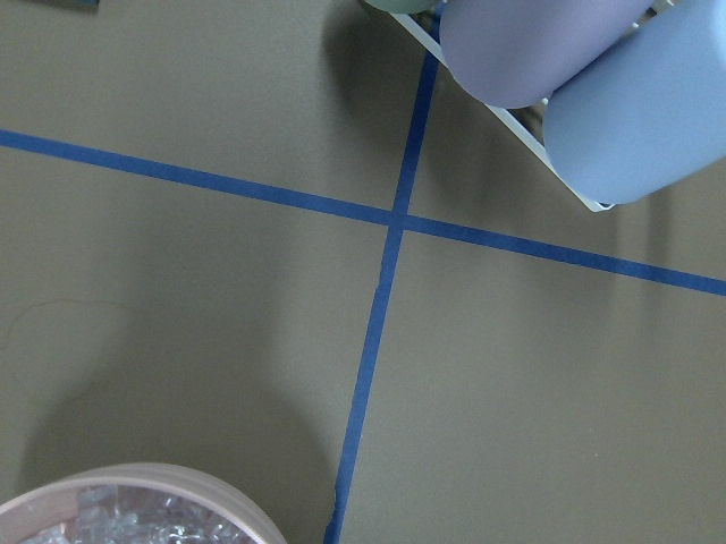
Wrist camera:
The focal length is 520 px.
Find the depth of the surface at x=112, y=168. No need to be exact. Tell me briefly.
0.34 m, roughly.

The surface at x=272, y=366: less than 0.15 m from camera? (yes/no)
No

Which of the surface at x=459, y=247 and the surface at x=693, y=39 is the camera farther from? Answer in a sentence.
I think the surface at x=459, y=247.

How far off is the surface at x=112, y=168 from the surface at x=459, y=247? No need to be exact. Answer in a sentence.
That's roughly 0.23 m.

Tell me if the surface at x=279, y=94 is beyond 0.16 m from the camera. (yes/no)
Yes

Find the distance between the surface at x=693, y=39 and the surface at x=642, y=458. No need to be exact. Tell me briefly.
Just about 0.27 m.

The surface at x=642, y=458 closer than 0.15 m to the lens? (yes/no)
No

